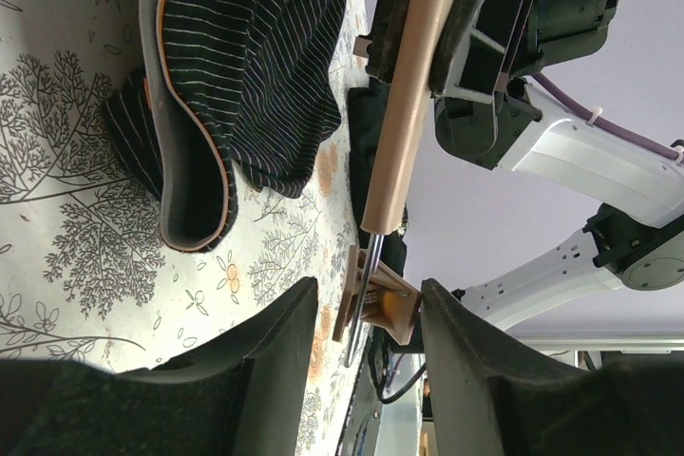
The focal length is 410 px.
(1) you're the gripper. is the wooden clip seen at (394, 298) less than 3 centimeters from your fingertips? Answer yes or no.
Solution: yes
